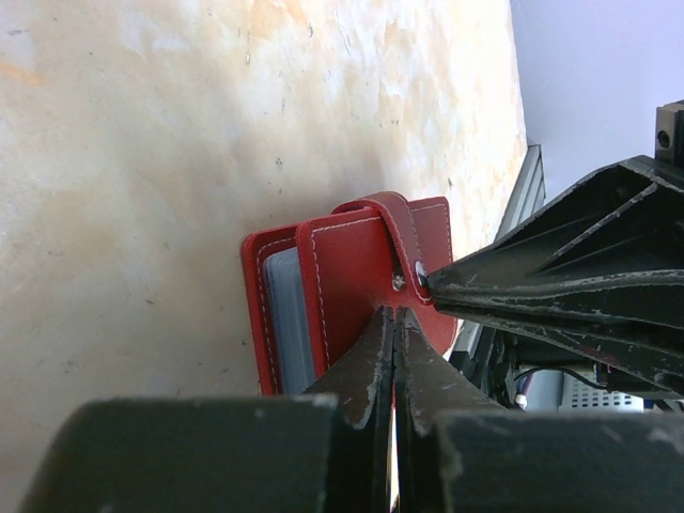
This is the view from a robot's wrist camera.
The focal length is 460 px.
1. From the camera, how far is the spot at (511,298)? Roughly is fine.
5in.
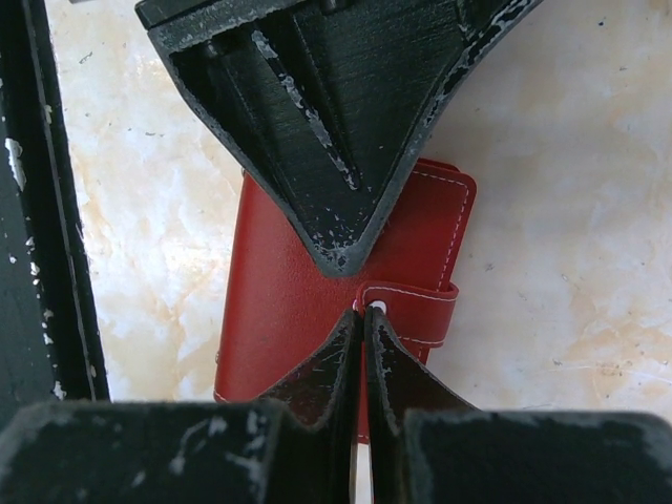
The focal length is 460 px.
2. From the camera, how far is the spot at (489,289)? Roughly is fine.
7in.
